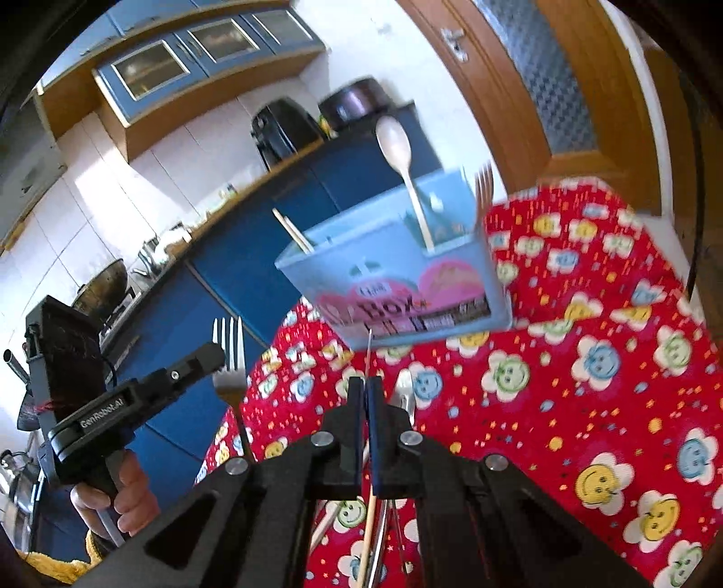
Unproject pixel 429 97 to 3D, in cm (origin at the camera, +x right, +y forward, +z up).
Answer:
(32.2, 101.0, 105.3)

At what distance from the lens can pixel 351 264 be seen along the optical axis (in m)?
0.223

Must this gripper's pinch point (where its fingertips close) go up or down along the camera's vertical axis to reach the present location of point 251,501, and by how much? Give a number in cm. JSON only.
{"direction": "down", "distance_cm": 2.0}

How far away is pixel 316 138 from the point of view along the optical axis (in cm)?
94.7

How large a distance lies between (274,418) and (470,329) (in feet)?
0.806

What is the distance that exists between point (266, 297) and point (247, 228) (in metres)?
0.194

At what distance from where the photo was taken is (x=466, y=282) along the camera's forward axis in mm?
205

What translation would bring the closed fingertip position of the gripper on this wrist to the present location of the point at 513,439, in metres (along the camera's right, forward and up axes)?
(0.101, 0.025, -0.049)

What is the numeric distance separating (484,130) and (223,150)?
1.210 m

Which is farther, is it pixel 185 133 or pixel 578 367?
pixel 185 133

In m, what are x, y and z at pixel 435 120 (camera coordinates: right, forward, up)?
(0.365, 1.099, 0.967)

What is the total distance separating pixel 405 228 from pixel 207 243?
59.0 centimetres

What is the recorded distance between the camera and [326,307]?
0.918ft

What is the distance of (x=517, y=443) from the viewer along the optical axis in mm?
151

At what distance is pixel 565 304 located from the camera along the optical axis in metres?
0.203

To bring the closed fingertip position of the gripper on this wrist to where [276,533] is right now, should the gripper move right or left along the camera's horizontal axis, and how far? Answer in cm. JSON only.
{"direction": "left", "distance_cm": 2.1}

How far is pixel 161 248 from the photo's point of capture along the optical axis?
534 millimetres

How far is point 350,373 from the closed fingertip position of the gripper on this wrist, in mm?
154

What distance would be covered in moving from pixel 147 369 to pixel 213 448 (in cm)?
34.9

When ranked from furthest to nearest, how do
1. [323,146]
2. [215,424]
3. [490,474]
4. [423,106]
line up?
[423,106], [323,146], [215,424], [490,474]

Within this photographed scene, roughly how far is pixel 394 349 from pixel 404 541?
17.8 centimetres

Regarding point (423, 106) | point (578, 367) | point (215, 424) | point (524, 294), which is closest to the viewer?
point (578, 367)

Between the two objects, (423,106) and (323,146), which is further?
(423,106)

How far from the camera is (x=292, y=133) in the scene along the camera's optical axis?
0.882 metres

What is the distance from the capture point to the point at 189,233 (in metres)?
0.527

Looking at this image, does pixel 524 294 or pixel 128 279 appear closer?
pixel 524 294

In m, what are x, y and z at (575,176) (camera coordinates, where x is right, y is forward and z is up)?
(0.976, 0.874, 0.633)
